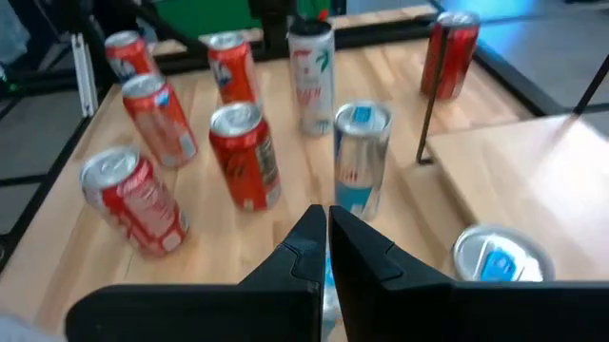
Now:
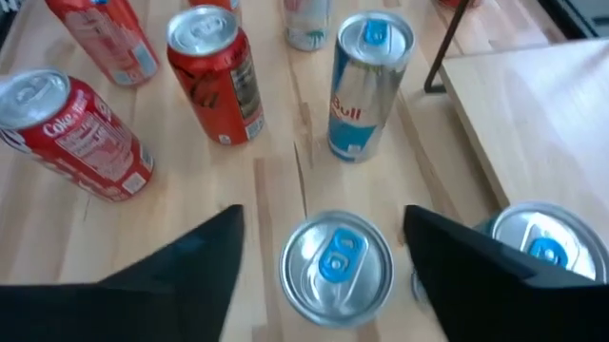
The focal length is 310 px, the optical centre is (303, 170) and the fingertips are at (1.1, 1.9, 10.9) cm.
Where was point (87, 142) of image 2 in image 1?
[143, 201]
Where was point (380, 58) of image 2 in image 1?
[366, 131]
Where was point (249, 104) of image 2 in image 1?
[269, 174]
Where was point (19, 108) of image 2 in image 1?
[102, 174]
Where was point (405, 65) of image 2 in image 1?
[388, 136]
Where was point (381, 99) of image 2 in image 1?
[371, 164]
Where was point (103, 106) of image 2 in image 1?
[156, 177]
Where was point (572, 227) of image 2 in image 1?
[521, 243]
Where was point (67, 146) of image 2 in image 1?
[129, 204]
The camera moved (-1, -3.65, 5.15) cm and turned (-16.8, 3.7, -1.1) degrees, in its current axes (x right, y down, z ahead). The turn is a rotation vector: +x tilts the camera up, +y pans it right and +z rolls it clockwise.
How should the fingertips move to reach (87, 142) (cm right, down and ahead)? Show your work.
In image 1: (143, 201)
Lens distortion: small
Corrected for the turn = (143, 201) rotated by (16.8, -3.7, 1.1) degrees = (114, 105)
Parallax in y = 105 - 142 = -37 px
Pixels from centre = 105 - 170 = -65 px
Depth = (focal length * move down - pixels from centre * move ahead) / parallax = (310 * (-3.65) - (-65) * 5.15) / (-37) = (-1131.5 - (-334.75)) / (-37) = -796.75 / (-37) = 21.5 cm
Right of the camera: about -15.2 cm
Down from the camera: about -2.0 cm
From the fingertips = (right, down, depth) - fingertips = (-15.2, -2.0, 21.5) - (1.1, 1.9, 10.9) = (-16.3, -3.9, 10.6) cm
Would closing now pinch that exact spot? no
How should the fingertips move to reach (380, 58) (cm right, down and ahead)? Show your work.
In image 1: (366, 131)
Lens distortion: small
Corrected for the turn = (366, 131) rotated by (16.8, -3.7, 1.1) degrees = (351, 34)
Parallax in x = 351 - 380 = -29 px
Pixels from centre = 351 - 303 = 48 px
Depth = (focal length * move right - pixels from centre * move ahead) / parallax = (310 * (-1) - 48 * 5.15) / (-29) = (-310 - 247.2) / (-29) = -557.2 / (-29) = 19.2 cm
Right of the camera = (x - centre x) * depth / focal length = (380 - 303) * 19.2 / 310 = 4.8 cm
Down from the camera = (y - centre y) * depth / focal length = (58 - 170) * 19.2 / 310 = -6.9 cm
From the fingertips = (right, down, depth) - fingertips = (4.8, -6.9, 19.2) - (1.1, 1.9, 10.9) = (3.7, -8.8, 8.3) cm
Would closing now pinch that exact spot? no
